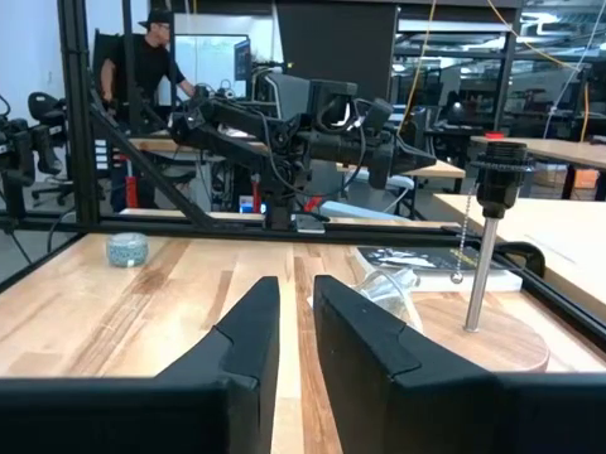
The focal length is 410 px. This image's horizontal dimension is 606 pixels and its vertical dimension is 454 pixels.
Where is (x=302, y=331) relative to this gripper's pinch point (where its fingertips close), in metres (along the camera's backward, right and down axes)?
(-0.346, -0.003, 0.097)

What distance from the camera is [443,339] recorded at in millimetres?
437

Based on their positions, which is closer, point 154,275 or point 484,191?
point 484,191

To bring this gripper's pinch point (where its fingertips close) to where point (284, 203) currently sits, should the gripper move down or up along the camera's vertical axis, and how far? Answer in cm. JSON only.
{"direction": "up", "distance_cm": 6.0}

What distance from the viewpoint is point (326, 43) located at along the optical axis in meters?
3.877

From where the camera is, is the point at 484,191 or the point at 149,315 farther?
the point at 149,315

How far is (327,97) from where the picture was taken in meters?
0.642

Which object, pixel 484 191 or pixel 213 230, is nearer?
pixel 484 191

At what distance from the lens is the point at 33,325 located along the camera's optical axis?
424 mm

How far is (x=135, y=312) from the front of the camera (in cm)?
46.8

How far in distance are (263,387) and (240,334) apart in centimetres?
1.2

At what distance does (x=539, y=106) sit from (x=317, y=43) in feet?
6.884

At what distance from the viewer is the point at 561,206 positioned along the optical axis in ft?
3.502

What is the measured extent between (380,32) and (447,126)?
1.099 meters

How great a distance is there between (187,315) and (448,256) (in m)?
0.439

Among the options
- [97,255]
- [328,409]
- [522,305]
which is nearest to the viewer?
[328,409]

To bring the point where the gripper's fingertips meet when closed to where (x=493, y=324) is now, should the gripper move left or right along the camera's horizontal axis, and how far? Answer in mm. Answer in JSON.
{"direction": "right", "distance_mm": 207}

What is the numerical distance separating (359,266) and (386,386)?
58.2 cm

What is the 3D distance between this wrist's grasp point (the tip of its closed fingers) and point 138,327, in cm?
38.6

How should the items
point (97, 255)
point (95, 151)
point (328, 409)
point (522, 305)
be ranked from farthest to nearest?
point (95, 151), point (97, 255), point (522, 305), point (328, 409)

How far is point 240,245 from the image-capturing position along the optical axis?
0.702 meters

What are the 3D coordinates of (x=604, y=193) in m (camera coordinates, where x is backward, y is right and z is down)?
(-3.363, 2.330, -0.260)

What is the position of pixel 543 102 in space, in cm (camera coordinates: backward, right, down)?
(-384.5, 215.2, -111.9)

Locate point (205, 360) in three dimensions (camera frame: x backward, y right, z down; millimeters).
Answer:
(-62, -15, 20)

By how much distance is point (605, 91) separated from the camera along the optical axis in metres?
3.721

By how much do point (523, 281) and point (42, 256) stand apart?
2.401 ft

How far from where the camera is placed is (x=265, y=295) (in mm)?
91
